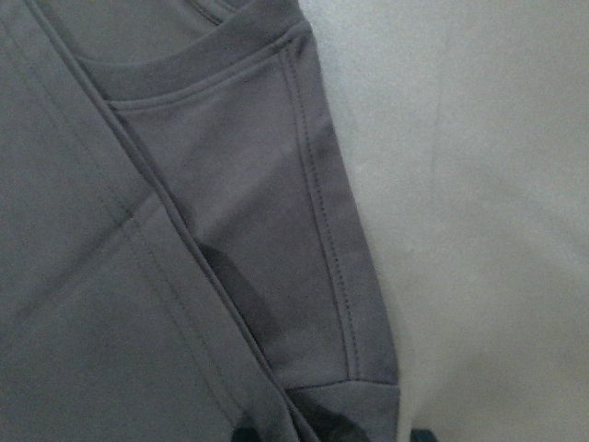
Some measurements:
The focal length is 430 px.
What distance is the surface at (204, 301) from the camera at? Report lengths in centimeters. A rough figure will do. Number only.
16
When you look at this photo, can you tell me which of the two, the surface at (64, 308) or the surface at (438, 393), is positioned farther away from the camera that took it?
surface at (64, 308)
What depth would a depth sensor at the camera report for the surface at (167, 394)? Report lengths in centimeters. A rough figure will do. Number only.
16
is the surface at (513, 217) closer than 20 centimeters to the camera
Return a boolean.
true
distance the surface at (427, 218) and the surface at (167, 394)
Report lengths in centimeters. A rough figure will do. Number only.
12
Check whether the distance from the camera to the surface at (427, 218) exceeds 12 centimeters. Return a boolean.
true
